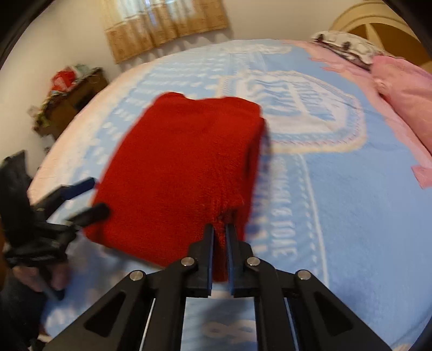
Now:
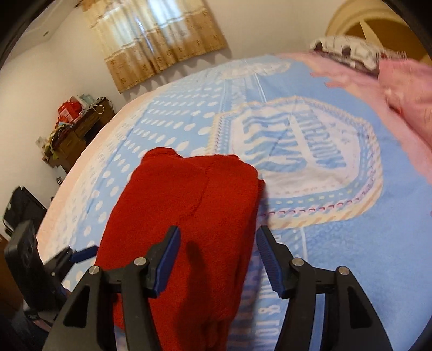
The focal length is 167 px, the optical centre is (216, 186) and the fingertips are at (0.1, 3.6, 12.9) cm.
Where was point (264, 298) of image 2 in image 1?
[275, 202]
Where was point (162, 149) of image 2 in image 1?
[173, 93]
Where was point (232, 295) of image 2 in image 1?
[244, 188]
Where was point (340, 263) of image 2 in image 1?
[337, 180]
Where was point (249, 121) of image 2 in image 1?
[252, 82]
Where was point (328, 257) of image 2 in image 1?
[326, 175]
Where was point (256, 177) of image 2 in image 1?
[260, 115]
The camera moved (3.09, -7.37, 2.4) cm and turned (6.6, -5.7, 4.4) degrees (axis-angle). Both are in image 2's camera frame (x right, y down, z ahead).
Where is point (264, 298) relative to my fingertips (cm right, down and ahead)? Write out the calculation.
Match in image 1: (275, 202)
Lens distortion: too large to triangulate
Depth ≈ 12.2 cm
Right of the camera ≈ 4.3 cm
Down from the camera ≈ 10.2 cm
From the fingertips = (right, down, depth) - fingertips = (4.3, 10.2, 12.2) - (0.1, 3.6, 12.9) = (4.2, 6.6, -0.7) cm
Between the fingers? no
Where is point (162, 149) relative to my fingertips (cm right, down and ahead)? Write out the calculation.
Match in image 1: (173, 93)
Lens distortion: too large to triangulate
Depth ≈ 27.3 cm
Right of the camera ≈ -9.4 cm
Down from the camera ≈ -6.4 cm
From the fingertips = (right, down, depth) - fingertips = (-9.4, -6.4, 27.3) - (0.1, 3.6, 12.9) = (-9.5, -10.0, 14.4) cm
Between the fingers? no
